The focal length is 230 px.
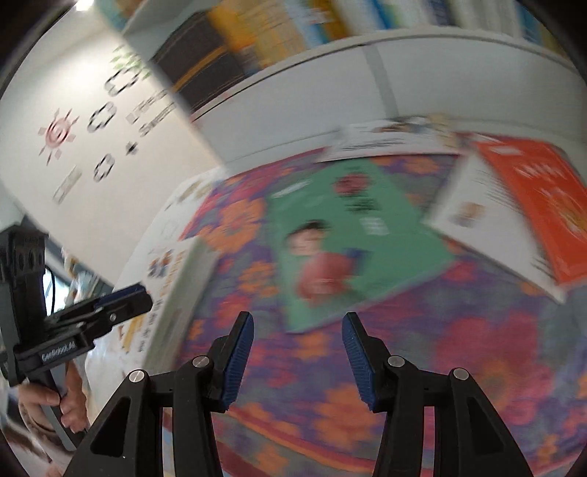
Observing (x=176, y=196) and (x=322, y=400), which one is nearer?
(x=322, y=400)

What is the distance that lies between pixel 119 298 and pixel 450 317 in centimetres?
25.2

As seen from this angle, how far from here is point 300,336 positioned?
19.7 cm

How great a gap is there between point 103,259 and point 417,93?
1758 millimetres

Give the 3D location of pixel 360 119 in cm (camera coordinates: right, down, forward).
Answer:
(13.0, -28.3, 38.1)

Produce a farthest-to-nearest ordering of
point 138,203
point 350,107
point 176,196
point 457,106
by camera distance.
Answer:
point 138,203 > point 176,196 > point 350,107 > point 457,106

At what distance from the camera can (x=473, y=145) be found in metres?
0.214

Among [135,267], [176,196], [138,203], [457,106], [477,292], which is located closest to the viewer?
[477,292]

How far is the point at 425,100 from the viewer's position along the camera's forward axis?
28.6 centimetres

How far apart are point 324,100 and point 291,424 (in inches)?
19.89

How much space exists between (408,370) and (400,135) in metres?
0.363

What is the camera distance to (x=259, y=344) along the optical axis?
0.211 m

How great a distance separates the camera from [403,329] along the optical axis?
0.160 meters

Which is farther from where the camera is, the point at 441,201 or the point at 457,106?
the point at 457,106

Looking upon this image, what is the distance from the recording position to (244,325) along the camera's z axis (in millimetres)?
105

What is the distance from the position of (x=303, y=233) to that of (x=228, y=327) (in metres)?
0.139

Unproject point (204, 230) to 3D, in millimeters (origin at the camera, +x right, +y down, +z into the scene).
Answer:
(-168, -54, 394)

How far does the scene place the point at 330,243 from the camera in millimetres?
240

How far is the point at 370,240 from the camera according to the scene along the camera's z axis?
0.717 ft

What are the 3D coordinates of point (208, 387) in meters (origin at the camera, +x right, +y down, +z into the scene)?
(-0.031, 0.045, 0.067)

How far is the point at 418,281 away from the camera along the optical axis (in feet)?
0.569

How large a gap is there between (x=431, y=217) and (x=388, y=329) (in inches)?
4.82

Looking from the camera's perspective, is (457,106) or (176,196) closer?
(457,106)
